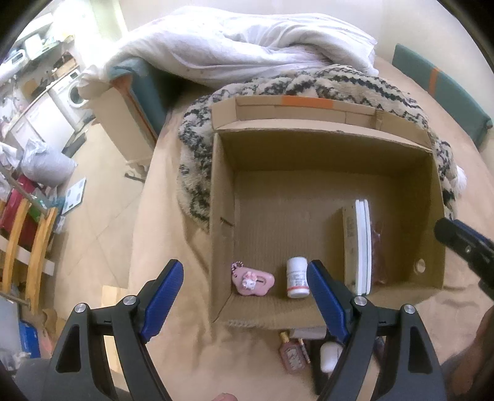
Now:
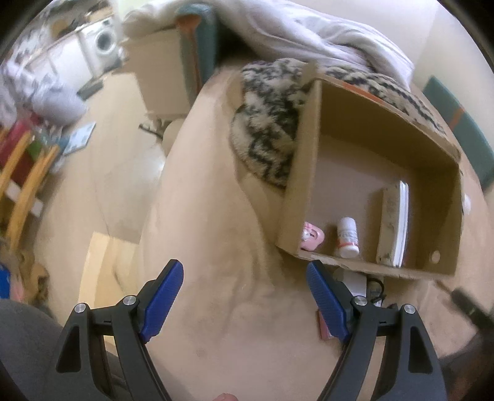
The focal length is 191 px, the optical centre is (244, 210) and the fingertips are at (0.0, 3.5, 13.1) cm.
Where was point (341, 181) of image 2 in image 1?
[288, 217]
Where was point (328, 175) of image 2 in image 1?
[274, 214]
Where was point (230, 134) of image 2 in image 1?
[177, 193]
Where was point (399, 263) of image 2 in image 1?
[366, 290]
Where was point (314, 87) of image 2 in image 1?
[214, 140]
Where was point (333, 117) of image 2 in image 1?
[258, 156]
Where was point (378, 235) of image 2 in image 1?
[343, 261]
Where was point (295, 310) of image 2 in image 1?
[256, 349]
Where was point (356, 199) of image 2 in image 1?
[309, 231]
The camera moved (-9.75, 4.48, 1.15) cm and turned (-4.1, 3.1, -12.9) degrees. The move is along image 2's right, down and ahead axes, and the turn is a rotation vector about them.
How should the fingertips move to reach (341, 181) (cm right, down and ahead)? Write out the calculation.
Same point in image 1: (288, 217)
Lens distortion: too large to triangulate
Depth by eye ≈ 25.1 cm
Right of the camera ≈ 14.2 cm
Down from the camera ≈ -4.2 cm
From the fingertips = (right, down, depth) − fingertips = (14.2, -4.2, 25.1) − (0.0, 3.5, 13.1) = (14.2, -7.7, 12.0) cm
If I closed now, would that point be between the fingertips? no
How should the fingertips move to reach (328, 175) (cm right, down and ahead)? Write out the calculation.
Same point in image 1: (274, 214)
Lens distortion: too large to triangulate
Depth by eye ≈ 25.3 cm
Right of the camera ≈ 12.1 cm
Down from the camera ≈ -5.0 cm
From the fingertips = (right, down, depth) − fingertips = (12.1, -5.0, 25.3) − (0.0, 3.5, 13.1) = (12.1, -8.5, 12.2) cm
If I closed now, would that point be between the fingertips? no
